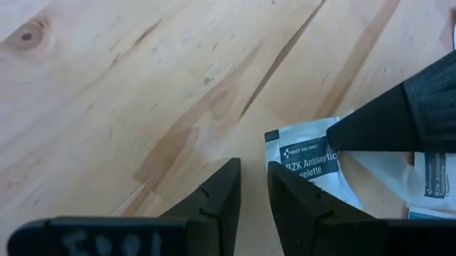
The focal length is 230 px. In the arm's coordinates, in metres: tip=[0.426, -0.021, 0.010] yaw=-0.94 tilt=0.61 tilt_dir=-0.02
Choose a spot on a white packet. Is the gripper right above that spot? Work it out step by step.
White packet: at (298, 148)
Where the gripper would land: (250, 169)
Offset right in the picture ~ 0.027 m
Offset up in the picture ~ 0.010 m
Picture right, in the arm's axes = (cos(yaw), sin(yaw)) = (cos(-0.94), sin(-0.94)) = (0.590, -0.808)
Picture up, in the arm's axes = (-sin(yaw), cos(yaw)) = (0.808, 0.590)
Move = offset right * picture right + offset up * picture up = 0.027 * (0.590, -0.808) + 0.010 * (0.808, 0.590) = (0.024, -0.016) m
Goal = tip + move = (0.426, -0.021) + (0.024, -0.016) = (0.450, -0.037) m
Distance to move = sqrt(0.024**2 + (-0.016)**2) = 0.029 m
Lined up (within 0.02 m)? 0.029 >= 0.02, so no
